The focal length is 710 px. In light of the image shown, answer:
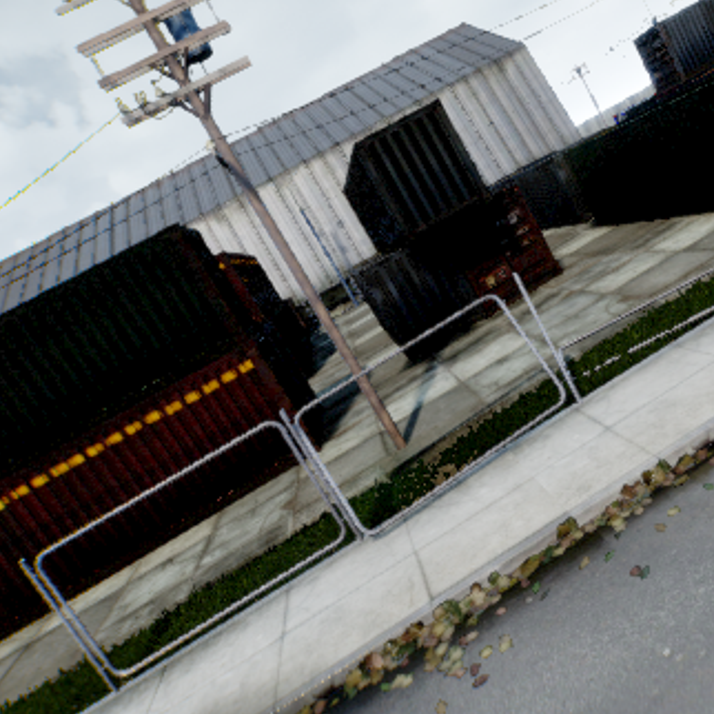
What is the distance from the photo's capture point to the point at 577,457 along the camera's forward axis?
8.76 metres

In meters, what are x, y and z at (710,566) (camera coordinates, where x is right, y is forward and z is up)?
(3.06, 5.82, -1.82)

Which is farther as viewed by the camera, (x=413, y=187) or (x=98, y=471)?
(x=413, y=187)

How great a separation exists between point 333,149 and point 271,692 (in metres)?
51.3

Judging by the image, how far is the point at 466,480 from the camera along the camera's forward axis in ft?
33.6

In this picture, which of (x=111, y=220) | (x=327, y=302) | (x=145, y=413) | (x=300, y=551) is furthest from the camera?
(x=111, y=220)

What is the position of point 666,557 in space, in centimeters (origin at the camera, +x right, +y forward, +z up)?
(287, 629, -186)

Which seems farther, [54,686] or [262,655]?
[54,686]

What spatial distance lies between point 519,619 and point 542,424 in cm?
413

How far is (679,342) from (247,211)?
4839cm

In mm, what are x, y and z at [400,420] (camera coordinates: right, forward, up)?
(1013, 15474, -1338)

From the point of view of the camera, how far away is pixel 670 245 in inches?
641

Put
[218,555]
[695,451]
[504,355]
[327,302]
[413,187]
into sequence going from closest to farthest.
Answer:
[695,451]
[218,555]
[504,355]
[413,187]
[327,302]

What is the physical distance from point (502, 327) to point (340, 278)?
33.6 m

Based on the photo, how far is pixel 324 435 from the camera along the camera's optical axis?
1824cm

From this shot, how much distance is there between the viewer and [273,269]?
55.1 meters

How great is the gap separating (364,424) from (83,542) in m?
6.53

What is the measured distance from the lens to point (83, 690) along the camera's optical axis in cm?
1176

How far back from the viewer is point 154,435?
1681 centimetres

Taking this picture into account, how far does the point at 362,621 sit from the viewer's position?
826cm

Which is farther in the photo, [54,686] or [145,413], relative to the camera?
[145,413]

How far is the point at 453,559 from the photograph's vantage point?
8.29 metres

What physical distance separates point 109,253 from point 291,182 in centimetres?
1476
